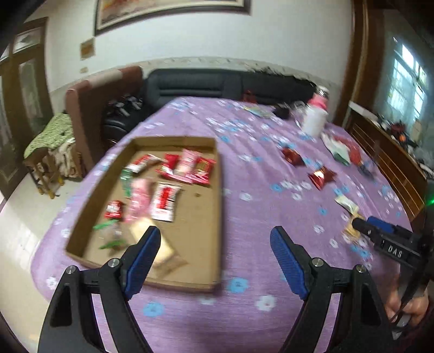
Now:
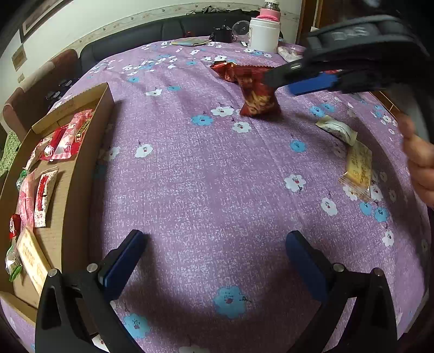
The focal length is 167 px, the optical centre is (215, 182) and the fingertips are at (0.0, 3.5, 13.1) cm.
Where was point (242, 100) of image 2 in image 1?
[297, 179]
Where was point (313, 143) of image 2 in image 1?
[331, 211]
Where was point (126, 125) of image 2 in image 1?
[231, 176]
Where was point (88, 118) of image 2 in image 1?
[204, 161]
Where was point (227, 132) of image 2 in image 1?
[289, 198]
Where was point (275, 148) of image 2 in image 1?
[311, 211]
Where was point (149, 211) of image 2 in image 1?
[253, 229]
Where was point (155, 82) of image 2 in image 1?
[242, 148]
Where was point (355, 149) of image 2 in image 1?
[354, 216]
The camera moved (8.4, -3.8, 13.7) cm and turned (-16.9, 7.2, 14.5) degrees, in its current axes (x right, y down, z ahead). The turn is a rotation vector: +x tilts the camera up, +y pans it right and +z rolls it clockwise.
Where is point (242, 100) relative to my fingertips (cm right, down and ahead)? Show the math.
Match in image 1: (297, 179)
Lens distortion: too large to triangulate
Estimated depth ≈ 19.9 cm
Right of the camera ≈ 3.5 cm
Down from the camera ≈ -10.7 cm
From the fingertips = (right, down, depth) − fingertips = (3.5, -10.7, 19.9) − (0.0, 3.5, 13.1) = (3.5, -14.2, 6.8) cm
Would the fingertips close on that exact spot? no
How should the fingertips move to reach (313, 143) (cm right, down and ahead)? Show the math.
Match in image 1: (331, 211)
Lens distortion: too large to triangulate
Estimated depth ≈ 16.2 cm
Right of the camera ≈ 11.1 cm
Down from the camera ≈ -4.4 cm
From the fingertips = (right, down, depth) − fingertips = (11.1, -4.4, 16.2) − (0.0, 3.5, 13.1) = (11.1, -7.9, 3.1) cm
Would the fingertips close on that exact spot? no
